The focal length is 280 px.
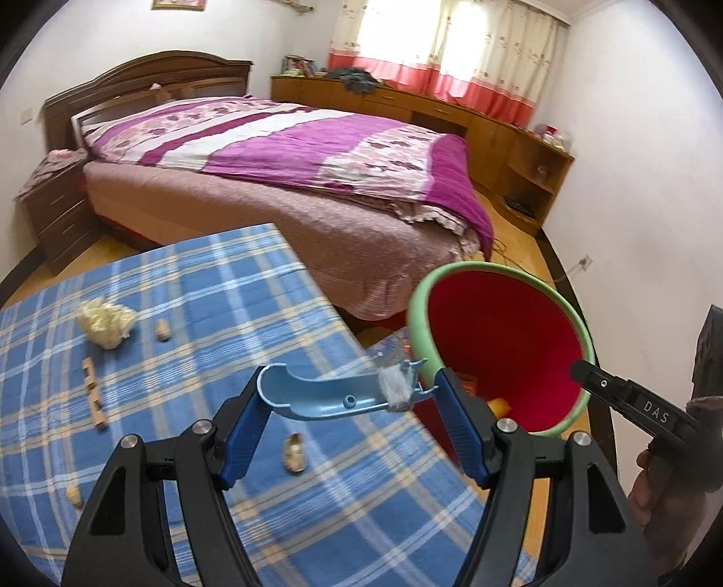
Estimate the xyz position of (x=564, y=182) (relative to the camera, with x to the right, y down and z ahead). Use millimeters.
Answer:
(1641, -928, 1611)

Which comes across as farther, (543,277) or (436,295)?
(543,277)

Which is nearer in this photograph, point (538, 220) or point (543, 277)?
point (543, 277)

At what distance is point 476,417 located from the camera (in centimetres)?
8.0

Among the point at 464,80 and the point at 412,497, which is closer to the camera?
the point at 412,497

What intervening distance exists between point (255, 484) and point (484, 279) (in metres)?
0.36

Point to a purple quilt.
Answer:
(289, 149)

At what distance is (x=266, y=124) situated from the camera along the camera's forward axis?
1218 millimetres

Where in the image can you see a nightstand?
(59,211)

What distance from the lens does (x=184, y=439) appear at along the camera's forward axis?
0.206 feet

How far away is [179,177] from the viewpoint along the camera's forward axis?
0.74 meters

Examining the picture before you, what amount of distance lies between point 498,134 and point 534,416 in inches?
106.86

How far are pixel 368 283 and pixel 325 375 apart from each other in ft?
1.66

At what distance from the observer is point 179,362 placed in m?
0.21

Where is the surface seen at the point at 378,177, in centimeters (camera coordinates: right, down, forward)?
(5.3, -31.5, 67.1)

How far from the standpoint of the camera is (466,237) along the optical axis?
0.64 metres

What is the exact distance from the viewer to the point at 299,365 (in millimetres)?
237

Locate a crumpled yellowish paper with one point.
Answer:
[105,324]

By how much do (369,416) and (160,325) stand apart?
218mm

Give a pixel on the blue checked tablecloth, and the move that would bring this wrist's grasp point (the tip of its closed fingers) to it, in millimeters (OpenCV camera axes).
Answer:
(190, 307), offset (-178, -25, 126)

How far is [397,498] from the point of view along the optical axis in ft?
0.54
